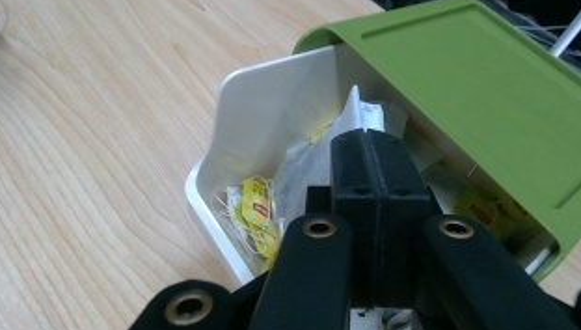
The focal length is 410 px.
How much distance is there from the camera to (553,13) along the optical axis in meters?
1.743

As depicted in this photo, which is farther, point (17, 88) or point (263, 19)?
point (263, 19)

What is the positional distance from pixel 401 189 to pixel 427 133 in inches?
7.03

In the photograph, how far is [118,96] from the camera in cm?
31.2

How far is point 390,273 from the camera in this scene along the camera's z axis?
8.2 cm

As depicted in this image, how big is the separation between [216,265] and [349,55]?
143 mm

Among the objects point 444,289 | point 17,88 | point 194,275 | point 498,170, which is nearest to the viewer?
point 444,289

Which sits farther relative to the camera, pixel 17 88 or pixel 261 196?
pixel 17 88

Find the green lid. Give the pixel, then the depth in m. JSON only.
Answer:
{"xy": [498, 99], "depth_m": 0.188}

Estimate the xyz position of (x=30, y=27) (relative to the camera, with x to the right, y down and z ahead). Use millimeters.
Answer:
(-212, -113, 343)

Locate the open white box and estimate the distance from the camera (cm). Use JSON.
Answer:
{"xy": [237, 110], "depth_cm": 19.2}

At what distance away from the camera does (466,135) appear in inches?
6.45

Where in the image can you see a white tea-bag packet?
(360, 110)

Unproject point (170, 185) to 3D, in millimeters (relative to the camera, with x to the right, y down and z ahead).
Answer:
(-78, 13, 272)

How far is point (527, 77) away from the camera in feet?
0.681

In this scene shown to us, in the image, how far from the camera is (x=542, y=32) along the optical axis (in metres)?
1.805

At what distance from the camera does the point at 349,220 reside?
0.081 m

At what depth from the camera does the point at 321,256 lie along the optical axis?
0.067 metres

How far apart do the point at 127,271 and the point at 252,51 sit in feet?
0.740

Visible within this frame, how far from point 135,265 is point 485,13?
10.18 inches
